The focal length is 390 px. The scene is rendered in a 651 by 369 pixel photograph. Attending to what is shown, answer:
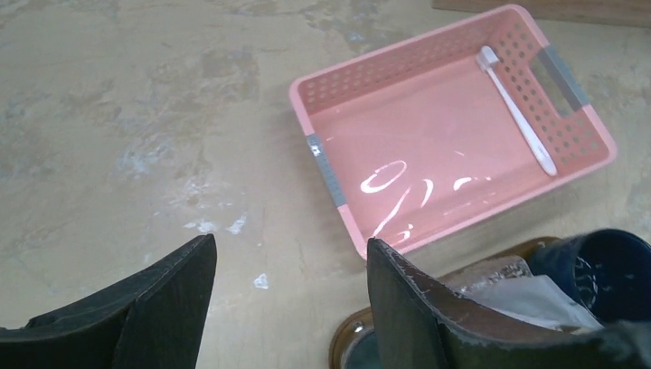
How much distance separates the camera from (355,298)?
44.0 centimetres

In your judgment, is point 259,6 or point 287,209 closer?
point 287,209

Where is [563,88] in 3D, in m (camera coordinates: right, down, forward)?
(0.263, -0.106, 0.436)

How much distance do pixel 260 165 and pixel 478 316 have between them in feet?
1.363

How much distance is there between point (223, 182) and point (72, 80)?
24.9 cm

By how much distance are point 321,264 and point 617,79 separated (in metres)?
0.470

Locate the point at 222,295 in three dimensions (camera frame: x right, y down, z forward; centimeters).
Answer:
(-11.5, 12.4, 43.2)

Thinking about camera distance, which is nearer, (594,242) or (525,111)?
(594,242)

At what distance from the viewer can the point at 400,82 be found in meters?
0.512

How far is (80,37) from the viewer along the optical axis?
0.510 metres

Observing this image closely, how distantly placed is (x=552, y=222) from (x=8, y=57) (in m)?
0.728

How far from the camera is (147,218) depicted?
0.450 meters

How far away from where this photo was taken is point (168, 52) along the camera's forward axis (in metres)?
0.510

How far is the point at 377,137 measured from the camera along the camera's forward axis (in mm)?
490

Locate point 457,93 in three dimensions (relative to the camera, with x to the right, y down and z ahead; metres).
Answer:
(0.171, -0.118, 0.512)

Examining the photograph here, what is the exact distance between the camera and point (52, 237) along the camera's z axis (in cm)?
43.8

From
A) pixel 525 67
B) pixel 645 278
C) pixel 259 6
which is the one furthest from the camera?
pixel 259 6

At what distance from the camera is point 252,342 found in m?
0.421

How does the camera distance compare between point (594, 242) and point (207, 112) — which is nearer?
point (594, 242)

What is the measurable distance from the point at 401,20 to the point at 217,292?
1.412 feet

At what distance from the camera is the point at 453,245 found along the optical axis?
1.515 feet

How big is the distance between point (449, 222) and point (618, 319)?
178 mm

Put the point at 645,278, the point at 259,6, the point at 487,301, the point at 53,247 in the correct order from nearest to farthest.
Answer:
the point at 487,301 → the point at 645,278 → the point at 53,247 → the point at 259,6
